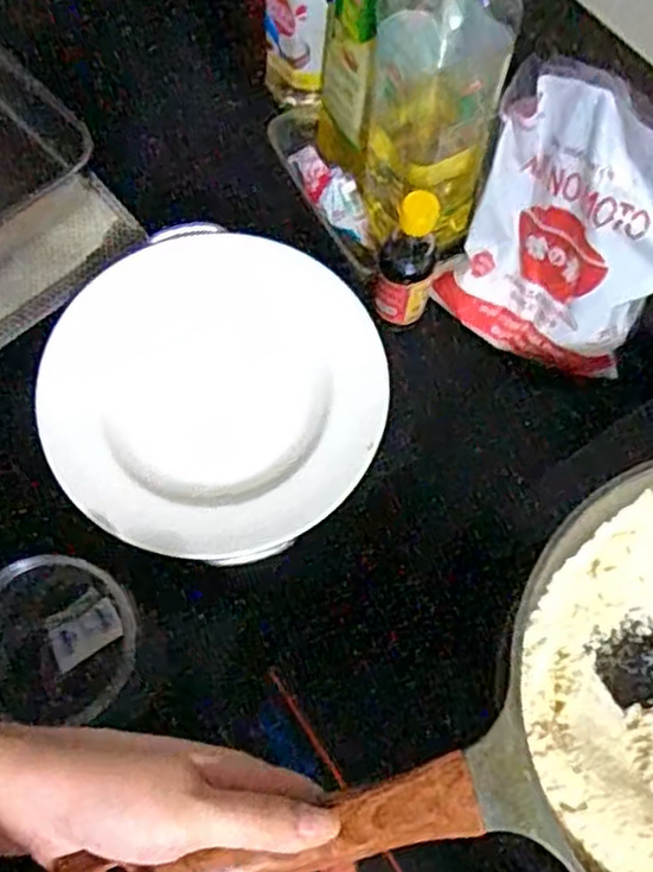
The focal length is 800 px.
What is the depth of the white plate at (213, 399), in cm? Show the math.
Edge pixels: (35, 396), (389, 396)
Real size ≈ 22.1 cm
Apparent size = 389 - 35 = 354 px
Distance = focal length × real size / apparent size = 800 × 22.1 / 354 = 49.9 cm
